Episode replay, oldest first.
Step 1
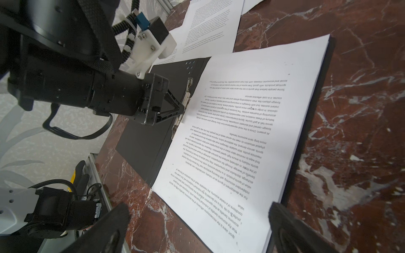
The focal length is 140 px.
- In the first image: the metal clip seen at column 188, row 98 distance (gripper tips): 26 cm.
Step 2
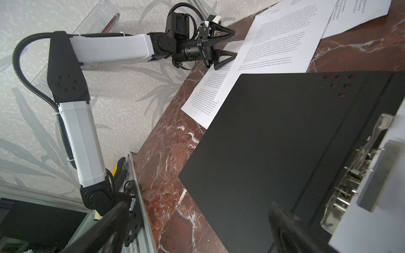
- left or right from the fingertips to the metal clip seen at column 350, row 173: Right.
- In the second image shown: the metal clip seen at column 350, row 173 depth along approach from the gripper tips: 6 cm.
